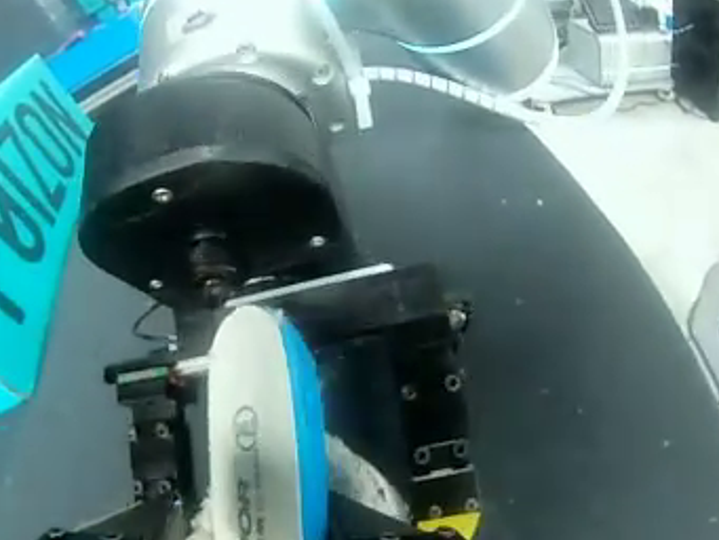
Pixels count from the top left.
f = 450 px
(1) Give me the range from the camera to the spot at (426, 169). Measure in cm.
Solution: 28.4
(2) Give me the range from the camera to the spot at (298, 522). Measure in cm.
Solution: 8.8
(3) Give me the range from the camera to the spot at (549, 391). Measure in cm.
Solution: 17.4
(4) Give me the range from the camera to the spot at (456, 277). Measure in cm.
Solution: 22.3
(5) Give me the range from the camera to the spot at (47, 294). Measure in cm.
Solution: 29.2
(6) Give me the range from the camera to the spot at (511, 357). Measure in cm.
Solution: 18.8
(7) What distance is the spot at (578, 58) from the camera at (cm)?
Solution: 149.8
